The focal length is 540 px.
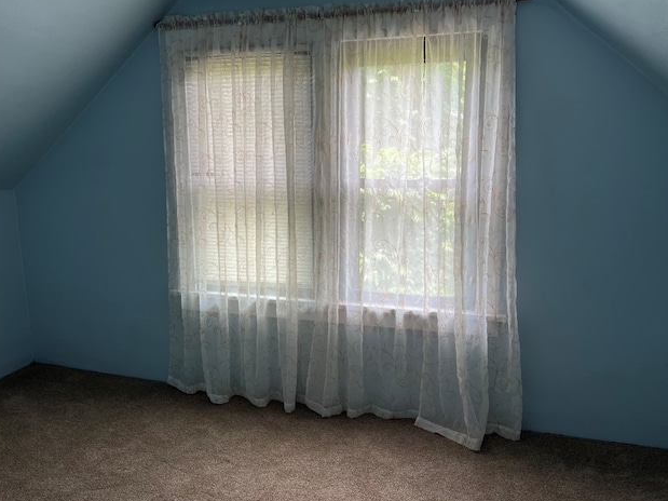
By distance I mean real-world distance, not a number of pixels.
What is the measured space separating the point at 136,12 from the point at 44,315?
2.15m

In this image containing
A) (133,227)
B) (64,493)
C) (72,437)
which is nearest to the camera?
(64,493)

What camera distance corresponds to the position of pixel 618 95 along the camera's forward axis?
2.48 meters

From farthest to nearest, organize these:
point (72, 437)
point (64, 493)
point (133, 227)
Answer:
point (133, 227) > point (72, 437) > point (64, 493)

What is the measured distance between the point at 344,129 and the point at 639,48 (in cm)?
134

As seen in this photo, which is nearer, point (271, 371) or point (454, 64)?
point (454, 64)

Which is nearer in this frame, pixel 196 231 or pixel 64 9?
pixel 64 9

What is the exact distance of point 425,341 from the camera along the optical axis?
2.80 meters

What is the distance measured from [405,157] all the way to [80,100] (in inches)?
79.4

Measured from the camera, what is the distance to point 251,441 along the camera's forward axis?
277 centimetres

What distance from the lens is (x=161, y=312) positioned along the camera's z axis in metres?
3.41

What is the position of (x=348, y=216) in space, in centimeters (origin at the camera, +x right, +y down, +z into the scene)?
(7, -18, 284)

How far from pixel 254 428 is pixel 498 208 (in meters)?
1.71

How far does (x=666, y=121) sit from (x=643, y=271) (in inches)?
27.3

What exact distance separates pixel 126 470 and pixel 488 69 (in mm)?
2535

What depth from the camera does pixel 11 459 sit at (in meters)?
2.62

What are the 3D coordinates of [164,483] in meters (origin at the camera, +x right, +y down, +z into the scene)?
(-0.76, 1.05, 2.43)

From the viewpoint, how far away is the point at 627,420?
105 inches

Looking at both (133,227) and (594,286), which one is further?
(133,227)

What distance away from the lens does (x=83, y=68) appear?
2986 mm

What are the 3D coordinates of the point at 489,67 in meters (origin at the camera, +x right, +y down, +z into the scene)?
(0.73, -0.86, 2.53)

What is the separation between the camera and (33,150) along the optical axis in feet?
11.1

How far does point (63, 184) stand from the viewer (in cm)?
350
